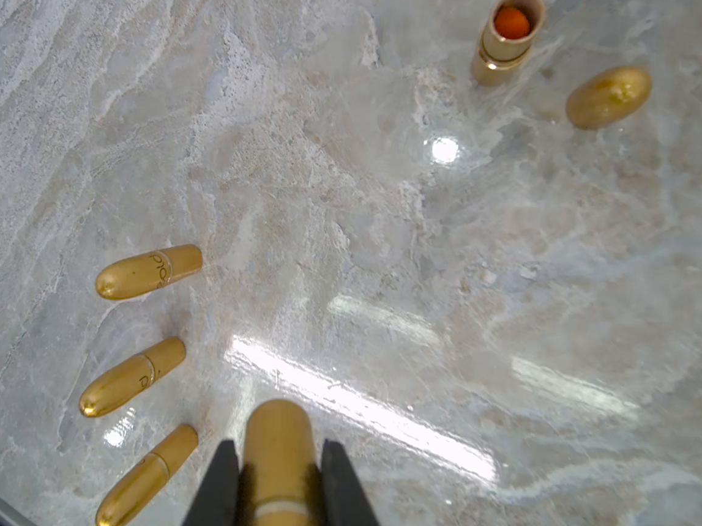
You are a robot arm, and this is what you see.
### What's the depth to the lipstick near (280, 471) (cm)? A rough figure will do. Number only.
8

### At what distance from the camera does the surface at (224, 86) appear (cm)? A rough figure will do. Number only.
22

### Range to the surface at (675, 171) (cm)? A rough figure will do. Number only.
19

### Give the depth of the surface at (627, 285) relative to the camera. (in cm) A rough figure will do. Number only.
20

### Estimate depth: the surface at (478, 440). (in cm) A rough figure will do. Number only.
23

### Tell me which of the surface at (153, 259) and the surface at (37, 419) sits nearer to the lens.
surface at (153, 259)

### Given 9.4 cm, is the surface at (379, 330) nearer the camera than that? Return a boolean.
False

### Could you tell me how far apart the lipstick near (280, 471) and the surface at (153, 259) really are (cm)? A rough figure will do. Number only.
15

